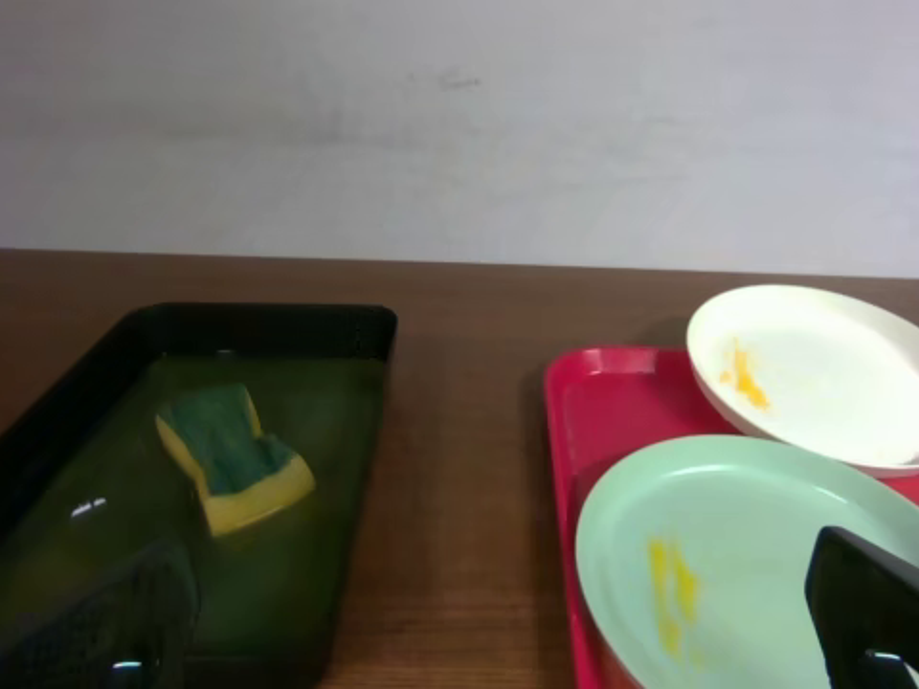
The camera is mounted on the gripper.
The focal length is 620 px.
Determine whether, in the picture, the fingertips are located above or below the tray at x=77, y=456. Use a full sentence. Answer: In the picture, the fingertips are below the tray at x=77, y=456.
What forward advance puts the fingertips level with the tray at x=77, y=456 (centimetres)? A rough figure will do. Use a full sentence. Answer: Along where the gripper points, the separation between its tips and the tray at x=77, y=456 is 22 cm.
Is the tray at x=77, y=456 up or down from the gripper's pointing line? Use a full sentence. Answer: In the end effector's frame, the vertical direction toward the tray at x=77, y=456 is down.
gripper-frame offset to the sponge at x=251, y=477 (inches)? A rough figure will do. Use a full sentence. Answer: Using the gripper's own axes, the move from the fingertips to the sponge at x=251, y=477 is 5 in left, 5 in down and 7 in forward.
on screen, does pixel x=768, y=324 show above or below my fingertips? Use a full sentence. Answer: In the camera image, pixel x=768, y=324 is above the fingertips.
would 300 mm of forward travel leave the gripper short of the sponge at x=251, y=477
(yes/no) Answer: No.
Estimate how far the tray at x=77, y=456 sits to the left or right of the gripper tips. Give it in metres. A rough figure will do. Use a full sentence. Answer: The TCP must translate sideways to align with the tray at x=77, y=456, by 0.25 m left.
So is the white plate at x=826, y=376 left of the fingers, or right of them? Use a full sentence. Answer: Aligning the TCP with the white plate at x=826, y=376 requires a shift to the right.
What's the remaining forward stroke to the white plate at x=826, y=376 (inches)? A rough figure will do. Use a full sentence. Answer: The fingertips would come level with the white plate at x=826, y=376 after a forward move of 12 in.
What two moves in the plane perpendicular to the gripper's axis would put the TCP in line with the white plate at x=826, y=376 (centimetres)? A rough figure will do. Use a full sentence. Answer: In gripper coordinates, pointing the fingers straight at the white plate at x=826, y=376 calls for a shift of 23 cm right and 14 cm down.
